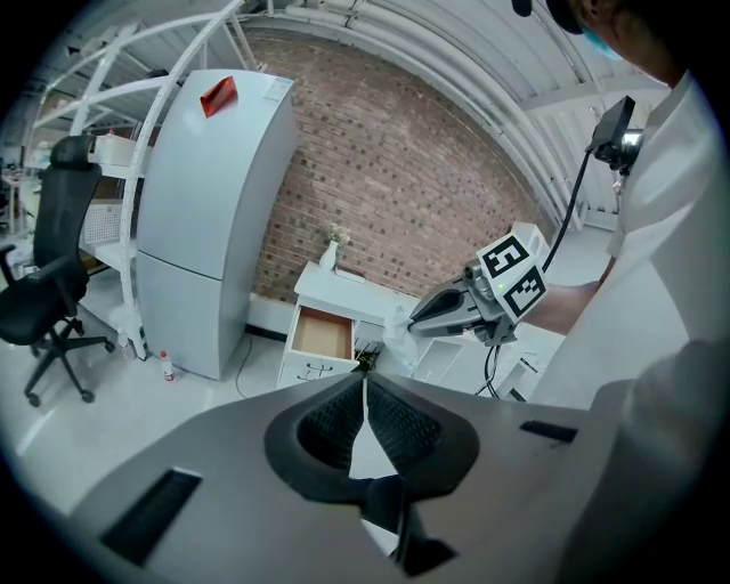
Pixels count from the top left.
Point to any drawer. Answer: (319, 334)
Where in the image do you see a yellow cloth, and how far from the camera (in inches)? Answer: I don't see a yellow cloth.
